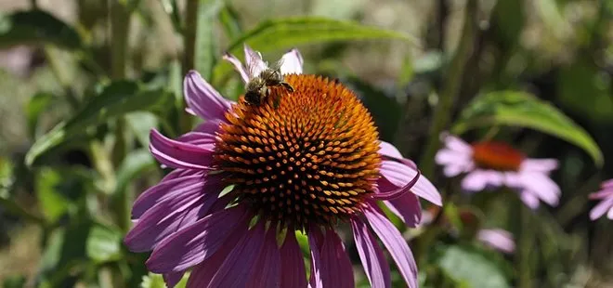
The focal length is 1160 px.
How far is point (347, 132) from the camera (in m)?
0.280
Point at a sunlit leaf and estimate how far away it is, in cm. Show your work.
Location: (303, 35)
Endpoints: (228, 46), (412, 37)
Apparent span = sqrt((412 - 228)^2 + (46 - 37)^2) = 184 px
Physical span: about 5.1 cm
Distance = focal length * physical span / apparent span = 1160 * 5.1 / 184 = 32.2 cm
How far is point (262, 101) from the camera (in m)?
0.278
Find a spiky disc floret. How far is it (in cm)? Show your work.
Location: (302, 153)
Endpoints: (216, 153), (378, 153)
Apparent span = 378 - 216 = 162 px
Physical span: about 3.9 cm
Distance = focal length * physical span / apparent span = 1160 * 3.9 / 162 = 27.9 cm
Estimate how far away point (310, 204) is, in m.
0.274
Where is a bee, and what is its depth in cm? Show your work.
Location: (263, 80)
Endpoints: (251, 104), (280, 59)
Apparent span = sqrt((280 - 251)^2 + (104 - 59)^2) = 54 px
Physical span: about 1.3 cm
Distance = focal length * physical span / apparent span = 1160 * 1.3 / 54 = 27.9 cm
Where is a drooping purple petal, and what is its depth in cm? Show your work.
Location: (196, 241)
Endpoints: (149, 268), (246, 212)
Apparent span = sqrt((246 - 149)^2 + (268 - 212)^2) = 112 px
Physical span: about 2.5 cm
Distance = focal length * physical span / apparent span = 1160 * 2.5 / 112 = 25.9 cm
